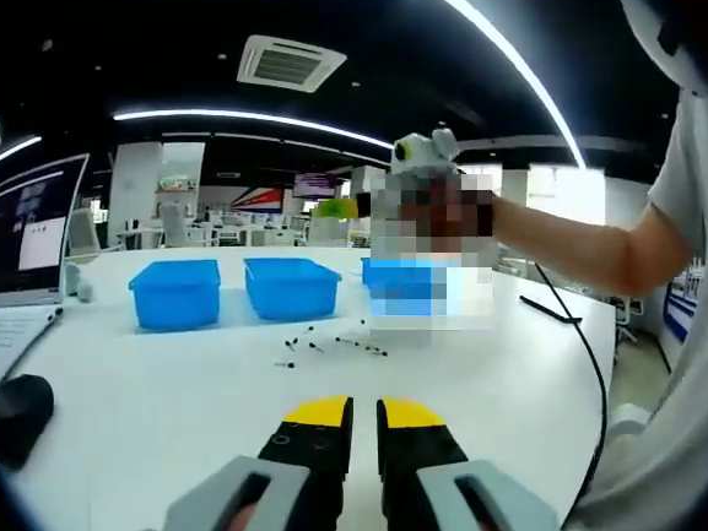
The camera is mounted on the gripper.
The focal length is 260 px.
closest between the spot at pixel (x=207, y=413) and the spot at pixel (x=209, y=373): The spot at pixel (x=207, y=413)
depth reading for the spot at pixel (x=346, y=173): 17.1 feet
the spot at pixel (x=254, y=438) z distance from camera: 0.4 feet
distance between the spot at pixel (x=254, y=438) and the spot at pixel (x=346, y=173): 18.0 feet
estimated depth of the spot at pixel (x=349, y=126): 12.9 feet
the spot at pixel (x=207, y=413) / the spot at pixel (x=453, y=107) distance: 12.5 feet
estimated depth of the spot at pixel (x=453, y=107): 9.3 feet
